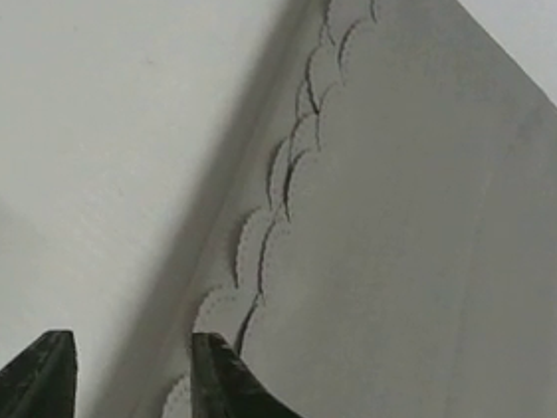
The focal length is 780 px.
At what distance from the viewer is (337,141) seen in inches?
12.10

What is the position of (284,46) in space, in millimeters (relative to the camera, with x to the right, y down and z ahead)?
(1, -67, 330)

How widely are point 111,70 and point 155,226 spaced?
0.192 ft

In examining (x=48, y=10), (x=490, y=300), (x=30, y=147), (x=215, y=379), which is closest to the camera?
(x=215, y=379)

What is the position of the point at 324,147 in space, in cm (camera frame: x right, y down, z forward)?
(1.6, -2.3, 30.0)

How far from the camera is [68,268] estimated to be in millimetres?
235

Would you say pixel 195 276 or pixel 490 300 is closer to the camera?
pixel 195 276

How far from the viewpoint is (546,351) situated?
0.359 m

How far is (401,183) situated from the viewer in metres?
0.327

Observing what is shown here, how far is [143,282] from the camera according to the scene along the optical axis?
0.823 feet

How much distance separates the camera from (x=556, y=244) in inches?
15.14

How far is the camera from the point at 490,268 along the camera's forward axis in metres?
0.351

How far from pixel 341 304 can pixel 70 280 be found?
4.06 inches

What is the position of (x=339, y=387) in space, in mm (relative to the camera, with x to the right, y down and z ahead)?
(21, 63, 277)

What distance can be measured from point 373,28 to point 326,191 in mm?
81

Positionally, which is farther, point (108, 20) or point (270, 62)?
point (270, 62)

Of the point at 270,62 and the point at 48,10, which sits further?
the point at 270,62

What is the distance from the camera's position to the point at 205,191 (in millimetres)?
279

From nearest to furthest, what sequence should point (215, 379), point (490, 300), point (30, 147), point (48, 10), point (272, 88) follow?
1. point (215, 379)
2. point (30, 147)
3. point (48, 10)
4. point (272, 88)
5. point (490, 300)

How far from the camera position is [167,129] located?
10.94 inches

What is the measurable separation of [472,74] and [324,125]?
4.03 inches

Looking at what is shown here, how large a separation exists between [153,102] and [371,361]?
0.124m

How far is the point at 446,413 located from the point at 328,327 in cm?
6.7
